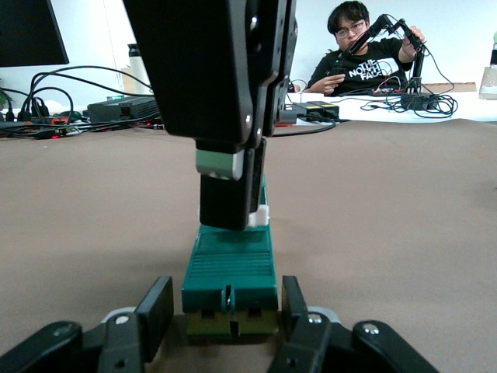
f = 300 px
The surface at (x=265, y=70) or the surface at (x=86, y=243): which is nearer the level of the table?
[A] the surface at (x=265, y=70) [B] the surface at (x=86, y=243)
B

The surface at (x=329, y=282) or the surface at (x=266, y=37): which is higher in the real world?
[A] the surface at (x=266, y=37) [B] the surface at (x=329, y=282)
A

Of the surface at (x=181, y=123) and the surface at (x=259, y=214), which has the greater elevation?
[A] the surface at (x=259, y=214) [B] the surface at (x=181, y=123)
B

